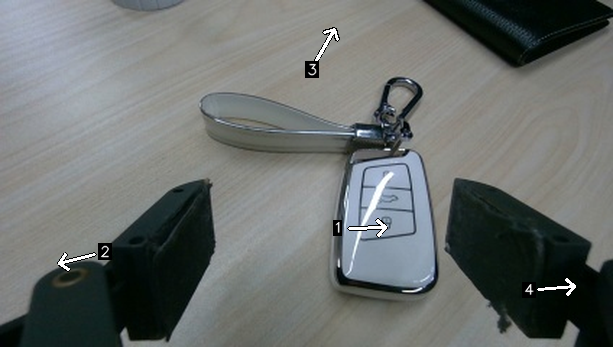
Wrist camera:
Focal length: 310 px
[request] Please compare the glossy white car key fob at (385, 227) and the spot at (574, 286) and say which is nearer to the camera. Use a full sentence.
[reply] The nearer to the camera, of the glossy white car key fob at (385, 227) and the spot at (574, 286), is the spot at (574, 286).
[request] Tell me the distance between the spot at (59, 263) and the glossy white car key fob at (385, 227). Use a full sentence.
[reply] The vector from the spot at (59, 263) to the glossy white car key fob at (385, 227) has a length of 12.7 centimeters.
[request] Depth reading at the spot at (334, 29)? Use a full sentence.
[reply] The z-distance from the camera to the spot at (334, 29) is 21.3 centimeters.
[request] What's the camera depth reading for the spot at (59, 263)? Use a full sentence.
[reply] The camera is separated from the spot at (59, 263) by 12.1 centimeters.
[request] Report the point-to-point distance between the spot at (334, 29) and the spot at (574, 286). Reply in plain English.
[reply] Straight-line distance, the spot at (334, 29) to the spot at (574, 286): 19.7 centimeters.
